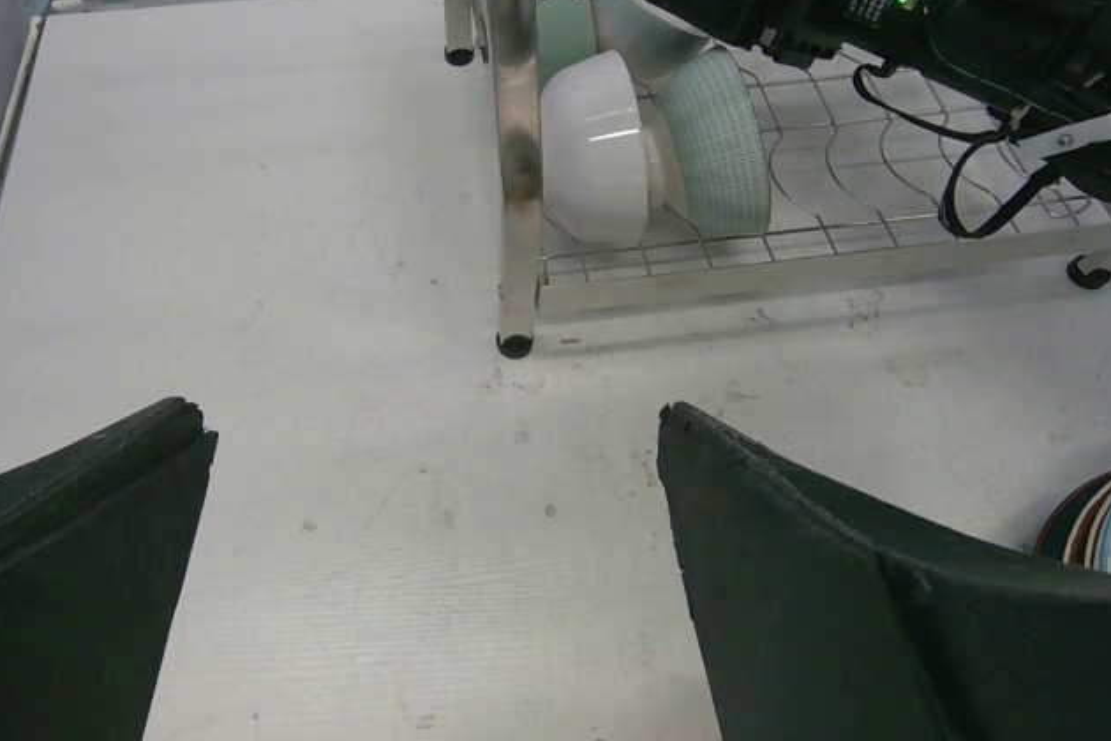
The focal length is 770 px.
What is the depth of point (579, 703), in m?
0.383
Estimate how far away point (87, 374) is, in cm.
48.0
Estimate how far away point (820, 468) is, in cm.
43.8
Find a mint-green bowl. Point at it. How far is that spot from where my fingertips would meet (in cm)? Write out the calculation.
Where the fingertips would meet: pixel (427, 413), depth ≈ 14.9 cm
Mint-green bowl: pixel (718, 142), depth ≈ 40.3 cm
Ahead = object depth − fingertip depth = 40.3 − 14.9 = 25.4 cm
Right of the fingertips ≈ 14.5 cm
Down from the fingertips ≈ -11.5 cm
Straight-line distance = √(ahead² + right² + down²) = √(25.4² + 14.5² + (-11.5)²) = 31.4 cm
